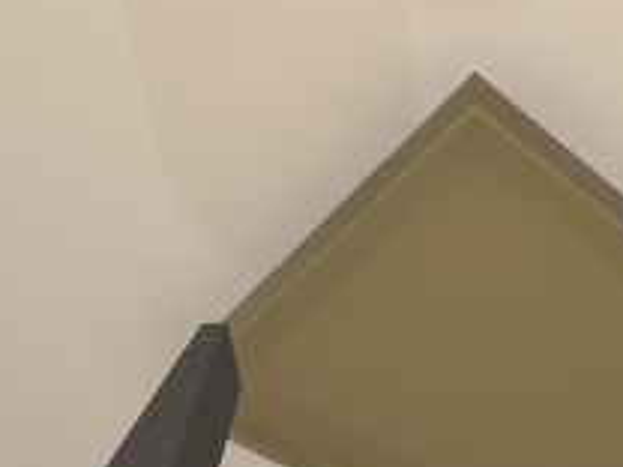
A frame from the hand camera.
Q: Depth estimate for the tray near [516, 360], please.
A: 30.5 centimeters
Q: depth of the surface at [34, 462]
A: 40.0 centimeters
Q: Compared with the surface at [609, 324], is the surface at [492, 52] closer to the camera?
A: Yes
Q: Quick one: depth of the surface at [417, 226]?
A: 27.2 centimeters
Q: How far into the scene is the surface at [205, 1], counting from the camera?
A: 23.8 centimeters
